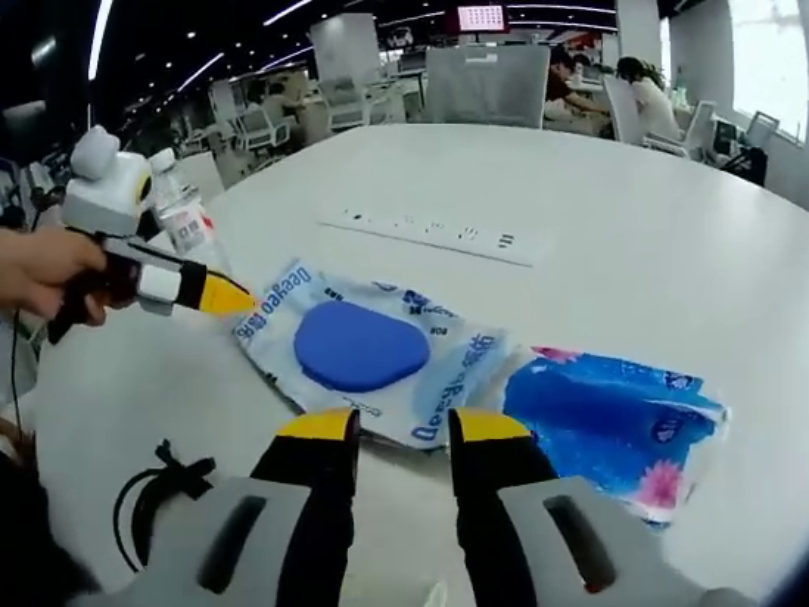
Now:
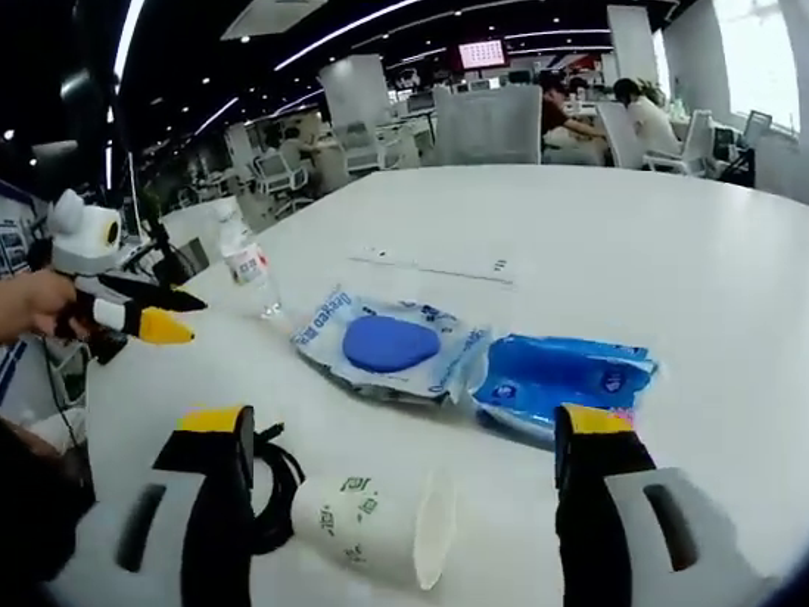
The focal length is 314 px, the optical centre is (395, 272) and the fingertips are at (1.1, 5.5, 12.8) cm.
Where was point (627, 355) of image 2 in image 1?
[686, 395]
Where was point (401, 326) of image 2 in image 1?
[376, 321]
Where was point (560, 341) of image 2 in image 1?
[598, 362]
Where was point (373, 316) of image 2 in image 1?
[338, 301]
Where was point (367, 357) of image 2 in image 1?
[326, 365]
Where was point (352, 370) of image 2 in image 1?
[305, 385]
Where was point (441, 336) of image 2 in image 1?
[430, 340]
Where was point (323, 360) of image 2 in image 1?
[267, 365]
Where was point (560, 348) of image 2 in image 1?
[609, 383]
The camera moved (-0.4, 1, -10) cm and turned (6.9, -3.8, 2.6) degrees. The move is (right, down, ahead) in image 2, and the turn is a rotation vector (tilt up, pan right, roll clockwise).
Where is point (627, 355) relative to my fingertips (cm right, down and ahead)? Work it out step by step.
Match in image 1: (686, 395)
Lens distortion: too large to triangulate
Estimated depth ≈ 17.9 cm
Right of the camera ≈ 17.0 cm
Down from the camera ≈ 6.1 cm
From the fingertips = (right, down, depth) − fingertips = (17.0, 6.1, 17.9) − (1.1, 5.5, 12.8) = (15.9, 0.6, 5.1) cm
If I closed now, would that point be between the fingertips? no
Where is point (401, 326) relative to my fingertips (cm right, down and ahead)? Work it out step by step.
Match in image 1: (376, 321)
Lens distortion: small
Corrected for the turn = (376, 321) rotated by (-6.9, 3.8, -2.6) degrees = (400, 361)
Disparity in y = 361 − 326 = 35 px
Pixels from centre = 361 − 272 = 89 px
Depth = (focal length × move down − pixels from centre × move ahead) / disparity = (314 × 1 − 89 × (-10)) / 35 = (314 − (-890)) / 35 = 1204 / 35 = 34.4 cm
Right of the camera = (x − centre x) × depth / focal length = (401 − 395) × 34.4 / 314 = 0.7 cm
Down from the camera = (y − centre y) × depth / focal length = (326 − 272) × 34.4 / 314 = 5.9 cm
From the fingertips = (right, down, depth) − fingertips = (0.7, 5.9, 34.4) − (1.1, 5.5, 12.8) = (-0.4, 0.4, 21.6) cm
If I closed now, would that point be between the fingertips? no
